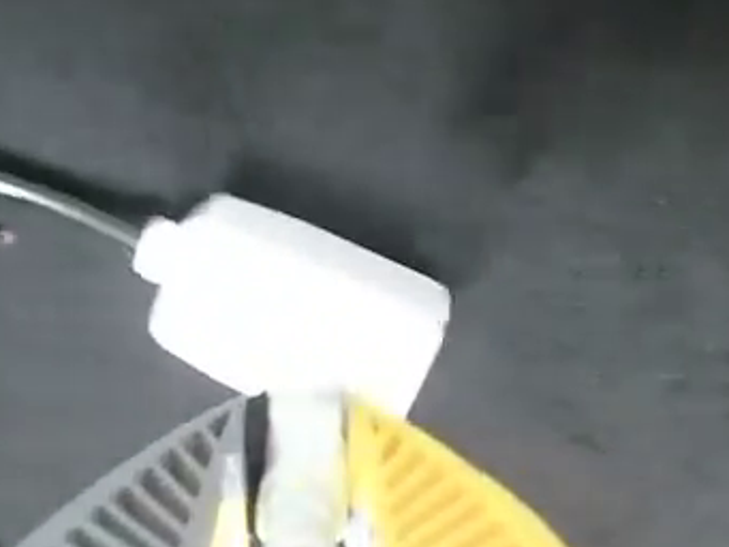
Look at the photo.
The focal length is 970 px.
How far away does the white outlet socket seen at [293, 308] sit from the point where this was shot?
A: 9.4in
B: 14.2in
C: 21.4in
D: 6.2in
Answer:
D
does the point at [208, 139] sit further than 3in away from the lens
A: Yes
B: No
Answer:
A
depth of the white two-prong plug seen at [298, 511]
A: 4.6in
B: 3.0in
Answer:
A
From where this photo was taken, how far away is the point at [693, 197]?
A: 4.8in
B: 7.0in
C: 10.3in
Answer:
B
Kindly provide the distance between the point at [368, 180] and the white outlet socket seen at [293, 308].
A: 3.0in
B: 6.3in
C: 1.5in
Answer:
C
